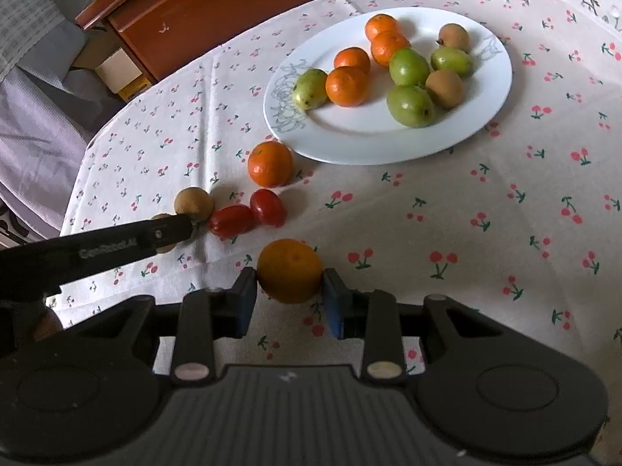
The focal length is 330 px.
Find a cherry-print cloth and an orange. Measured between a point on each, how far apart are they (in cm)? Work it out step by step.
Cherry-print cloth: pixel (522, 221), depth ≈ 13.8 cm
Orange: pixel (290, 269), depth ≈ 12.8 cm
Offset across the image ≈ 12.2 cm
Depth offset = 13.8 − 12.8 = 1.0 cm
Total distance = √(offset across the image² + depth offset²) = √(12.2² + 1.0²) = 12.2 cm
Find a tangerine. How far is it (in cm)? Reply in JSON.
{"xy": [347, 82], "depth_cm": 21.9}
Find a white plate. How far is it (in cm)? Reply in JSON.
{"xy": [363, 134], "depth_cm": 21.4}
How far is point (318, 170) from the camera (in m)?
0.220
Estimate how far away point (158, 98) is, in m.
0.410
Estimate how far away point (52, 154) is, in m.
0.535
